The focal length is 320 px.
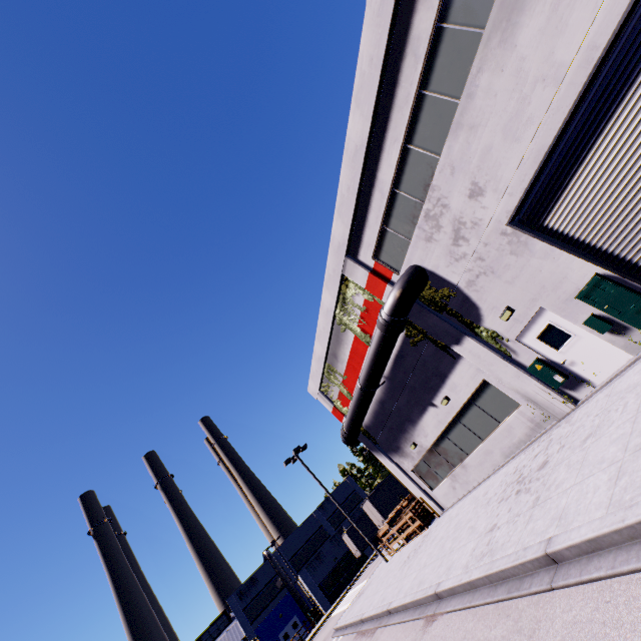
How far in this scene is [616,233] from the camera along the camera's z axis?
802cm

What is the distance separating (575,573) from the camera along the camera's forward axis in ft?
15.2

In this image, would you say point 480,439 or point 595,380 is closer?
point 595,380

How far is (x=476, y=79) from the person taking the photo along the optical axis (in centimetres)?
852

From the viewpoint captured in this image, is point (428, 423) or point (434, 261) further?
point (428, 423)

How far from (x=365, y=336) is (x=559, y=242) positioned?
9036 millimetres

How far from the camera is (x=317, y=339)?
19.3 metres

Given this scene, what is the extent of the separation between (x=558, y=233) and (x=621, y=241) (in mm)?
1349

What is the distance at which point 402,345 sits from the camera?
14.7 meters

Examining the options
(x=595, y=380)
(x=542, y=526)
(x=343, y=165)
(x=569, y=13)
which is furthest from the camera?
(x=343, y=165)

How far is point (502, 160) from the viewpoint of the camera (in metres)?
8.86

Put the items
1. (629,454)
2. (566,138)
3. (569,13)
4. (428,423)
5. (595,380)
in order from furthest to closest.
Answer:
1. (428,423)
2. (595,380)
3. (566,138)
4. (569,13)
5. (629,454)

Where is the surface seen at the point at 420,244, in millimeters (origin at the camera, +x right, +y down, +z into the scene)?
(3683, -2794, 11844)

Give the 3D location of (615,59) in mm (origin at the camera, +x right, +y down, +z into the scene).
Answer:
(6327, -5597, 6875)

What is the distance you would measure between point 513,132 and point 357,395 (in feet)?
41.8

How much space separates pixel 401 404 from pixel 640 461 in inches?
475

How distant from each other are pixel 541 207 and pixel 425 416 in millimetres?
10364

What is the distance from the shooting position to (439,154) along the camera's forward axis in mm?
10133

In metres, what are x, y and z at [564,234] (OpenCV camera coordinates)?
(6.69, -2.35, 8.80)

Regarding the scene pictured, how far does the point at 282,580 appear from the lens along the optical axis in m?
45.2

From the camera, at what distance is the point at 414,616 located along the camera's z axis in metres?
9.58

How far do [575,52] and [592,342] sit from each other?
283 inches

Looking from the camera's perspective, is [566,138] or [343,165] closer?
[566,138]
